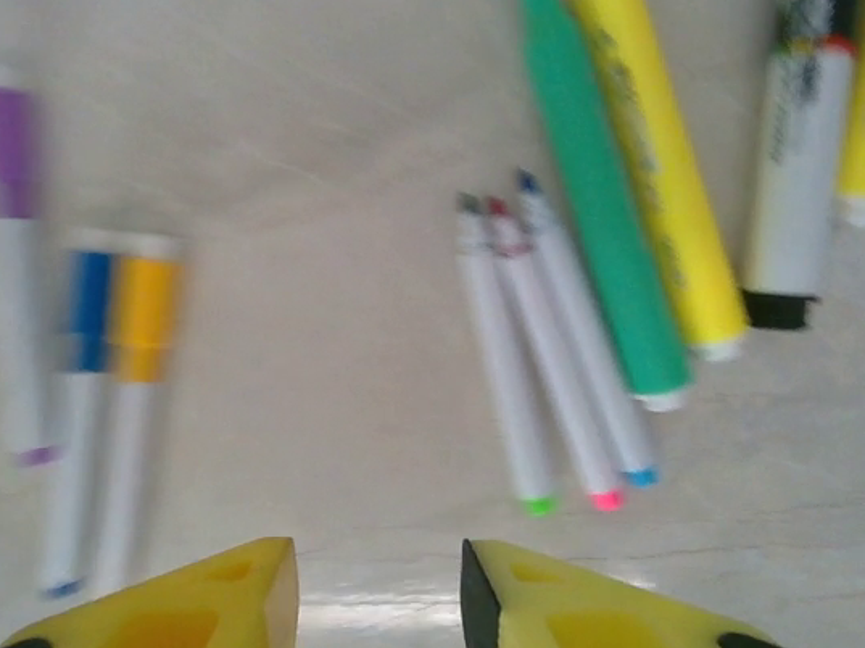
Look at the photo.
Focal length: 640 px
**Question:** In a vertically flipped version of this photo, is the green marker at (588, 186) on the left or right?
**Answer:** right

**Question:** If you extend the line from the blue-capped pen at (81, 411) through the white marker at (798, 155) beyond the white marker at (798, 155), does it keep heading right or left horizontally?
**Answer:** right

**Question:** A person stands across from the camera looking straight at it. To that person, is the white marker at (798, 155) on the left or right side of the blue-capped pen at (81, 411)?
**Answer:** left

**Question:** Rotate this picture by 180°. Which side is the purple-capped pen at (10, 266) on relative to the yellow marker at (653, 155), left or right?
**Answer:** right

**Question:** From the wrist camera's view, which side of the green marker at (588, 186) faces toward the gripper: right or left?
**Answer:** left

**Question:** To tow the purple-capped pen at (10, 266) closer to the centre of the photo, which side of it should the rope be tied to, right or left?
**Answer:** right

